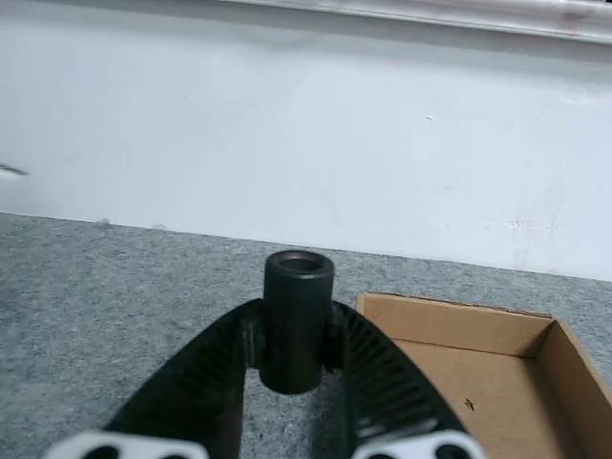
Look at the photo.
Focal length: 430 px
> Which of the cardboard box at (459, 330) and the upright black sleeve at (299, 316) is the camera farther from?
Probably the cardboard box.
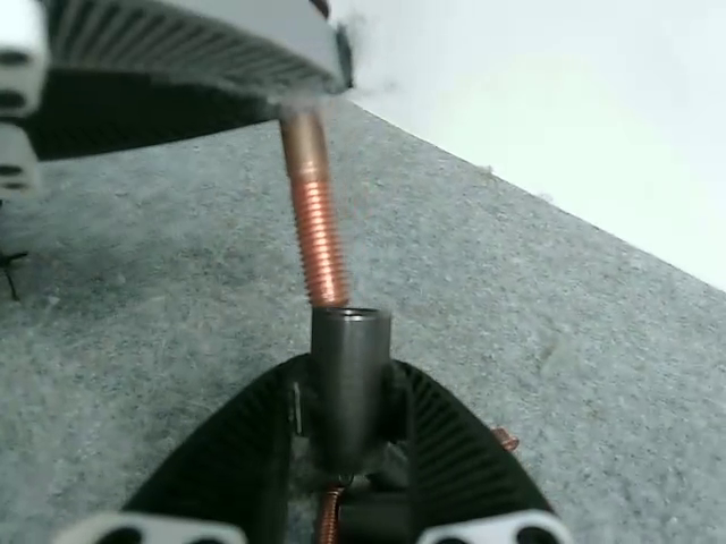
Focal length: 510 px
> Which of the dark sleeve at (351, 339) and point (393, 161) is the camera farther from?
Probably point (393, 161).
